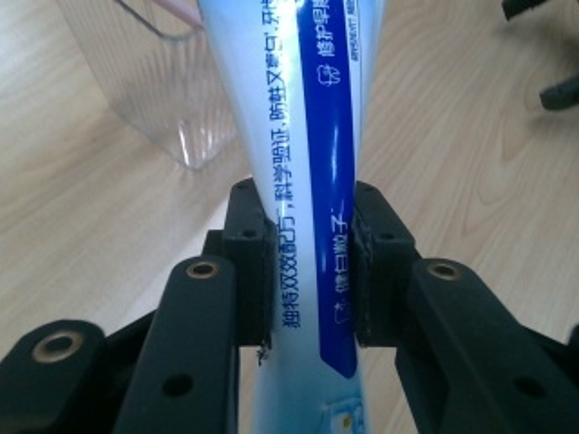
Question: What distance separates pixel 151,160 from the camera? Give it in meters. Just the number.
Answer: 0.24

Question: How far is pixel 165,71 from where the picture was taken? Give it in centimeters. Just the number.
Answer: 16

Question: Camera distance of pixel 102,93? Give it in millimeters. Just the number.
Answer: 257

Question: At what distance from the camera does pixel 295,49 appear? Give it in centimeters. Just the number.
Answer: 8

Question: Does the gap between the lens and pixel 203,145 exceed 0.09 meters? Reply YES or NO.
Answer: YES

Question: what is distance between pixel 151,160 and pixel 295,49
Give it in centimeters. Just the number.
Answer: 18

